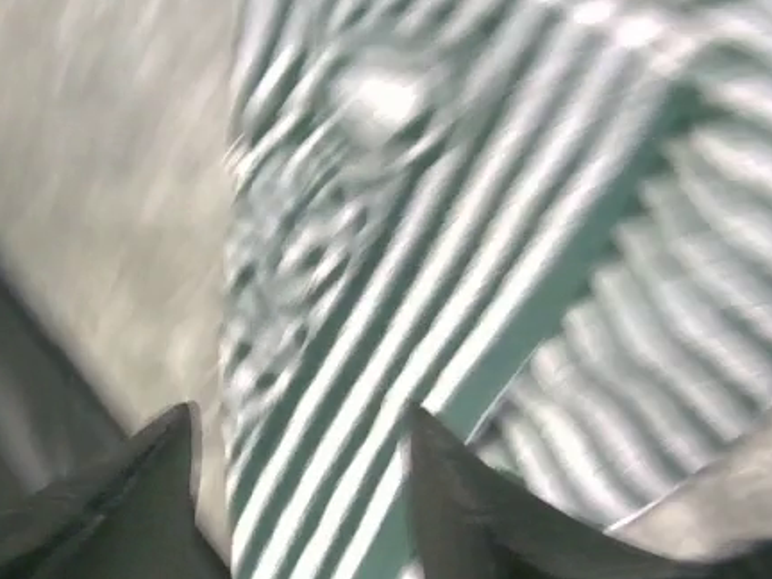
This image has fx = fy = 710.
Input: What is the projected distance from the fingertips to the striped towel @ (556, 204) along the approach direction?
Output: 13.6 cm
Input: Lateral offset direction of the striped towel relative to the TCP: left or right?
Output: Right
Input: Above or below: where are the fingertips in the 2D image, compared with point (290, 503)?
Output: Above
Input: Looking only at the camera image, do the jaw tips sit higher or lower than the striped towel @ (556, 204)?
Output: Lower
